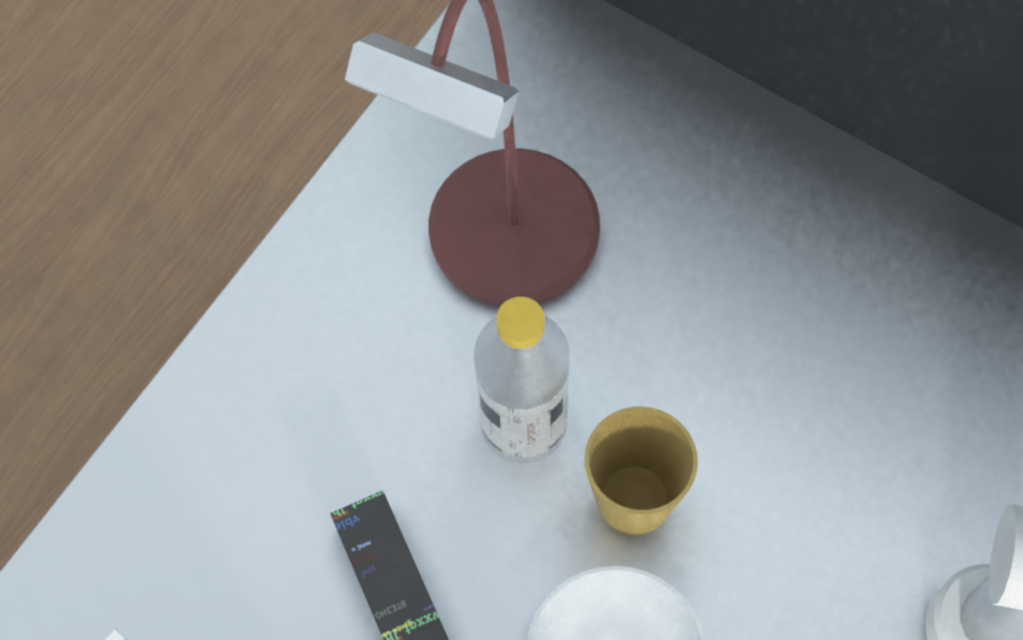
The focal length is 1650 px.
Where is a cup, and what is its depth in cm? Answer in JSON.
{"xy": [639, 467], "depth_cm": 119.1}
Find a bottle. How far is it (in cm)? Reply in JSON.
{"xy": [522, 382], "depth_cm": 106.2}
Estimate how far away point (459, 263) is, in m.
1.241
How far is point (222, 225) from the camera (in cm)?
200.2
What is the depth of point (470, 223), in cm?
125.3
